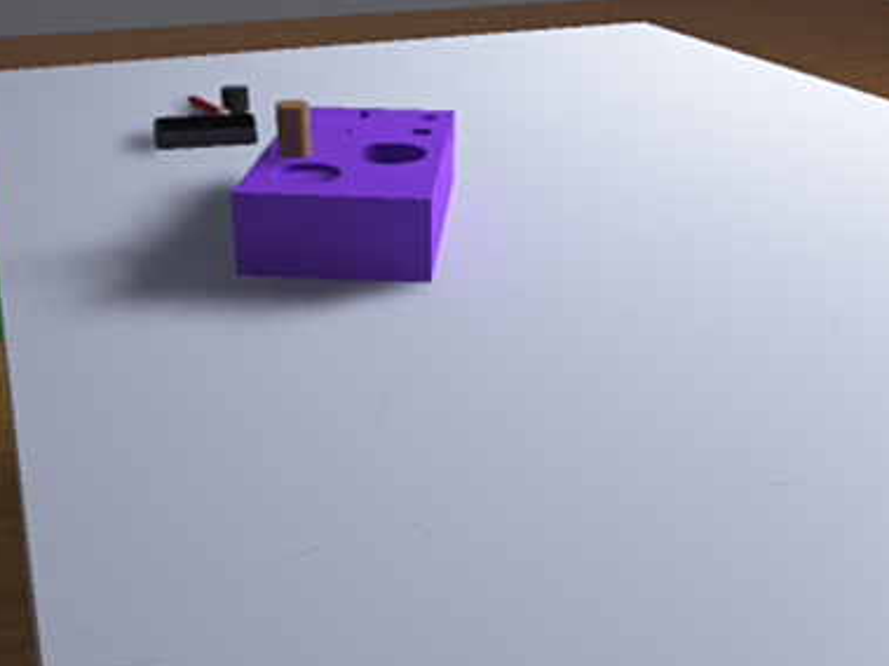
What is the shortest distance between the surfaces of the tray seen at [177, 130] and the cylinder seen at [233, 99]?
~5.9 cm
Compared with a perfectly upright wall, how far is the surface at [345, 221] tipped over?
~0 deg
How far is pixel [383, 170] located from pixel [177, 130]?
~36.2 cm
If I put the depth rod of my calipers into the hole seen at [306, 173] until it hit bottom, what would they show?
~0.6 cm
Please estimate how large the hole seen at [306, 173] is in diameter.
~4.8 cm
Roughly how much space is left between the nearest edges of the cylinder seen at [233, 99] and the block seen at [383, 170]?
~21.0 cm
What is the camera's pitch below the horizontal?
~27 deg
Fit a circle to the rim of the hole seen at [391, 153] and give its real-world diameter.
~5.3 cm
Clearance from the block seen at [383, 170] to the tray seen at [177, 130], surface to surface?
~9.9 cm
